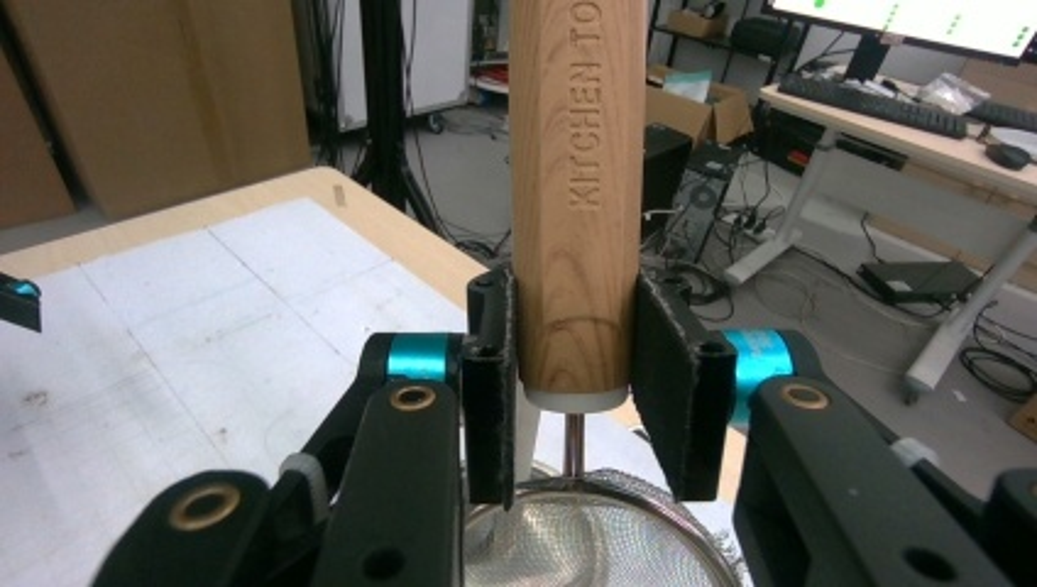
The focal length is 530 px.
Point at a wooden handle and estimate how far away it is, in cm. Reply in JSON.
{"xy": [578, 37], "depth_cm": 9.1}
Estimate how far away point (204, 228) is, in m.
0.634
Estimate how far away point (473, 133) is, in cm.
251.5
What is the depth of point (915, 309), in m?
1.712
